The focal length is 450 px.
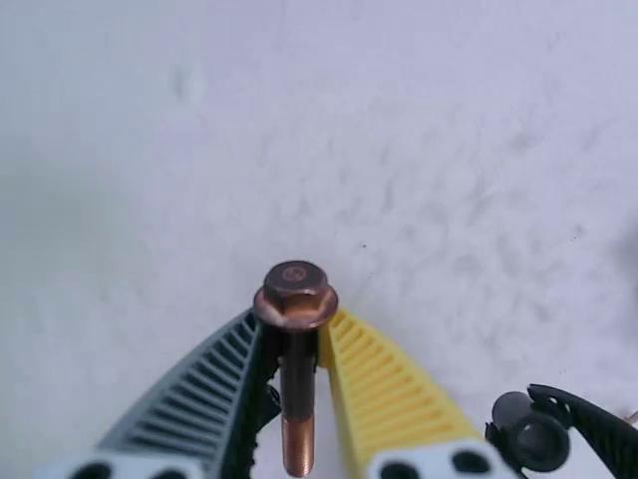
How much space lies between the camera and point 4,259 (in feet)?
0.875

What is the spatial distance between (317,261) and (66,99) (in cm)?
17.6

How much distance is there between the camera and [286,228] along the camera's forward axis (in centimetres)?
26.6

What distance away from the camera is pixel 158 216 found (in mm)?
266

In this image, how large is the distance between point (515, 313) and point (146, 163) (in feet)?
0.774

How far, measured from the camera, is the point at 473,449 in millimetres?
80

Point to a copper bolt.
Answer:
(297, 400)

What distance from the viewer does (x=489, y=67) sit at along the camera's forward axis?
0.867 ft

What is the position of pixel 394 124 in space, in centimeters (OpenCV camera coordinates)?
(4.4, -6.9, 26.5)

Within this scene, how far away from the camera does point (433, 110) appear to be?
10.42 inches

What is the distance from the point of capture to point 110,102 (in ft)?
0.873

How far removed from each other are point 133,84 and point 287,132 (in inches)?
3.74

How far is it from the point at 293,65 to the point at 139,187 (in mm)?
116

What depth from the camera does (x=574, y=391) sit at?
0.877 ft

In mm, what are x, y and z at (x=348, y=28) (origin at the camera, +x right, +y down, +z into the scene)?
(16, -125, 264)
